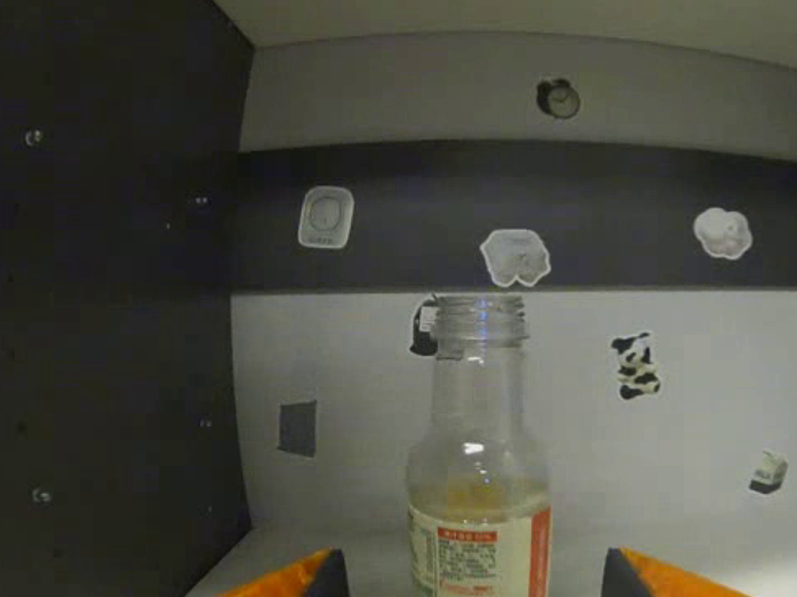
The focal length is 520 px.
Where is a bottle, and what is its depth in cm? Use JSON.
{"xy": [478, 494], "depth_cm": 18.8}
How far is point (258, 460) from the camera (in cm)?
35.3
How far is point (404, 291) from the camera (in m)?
0.344
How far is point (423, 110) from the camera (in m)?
0.343
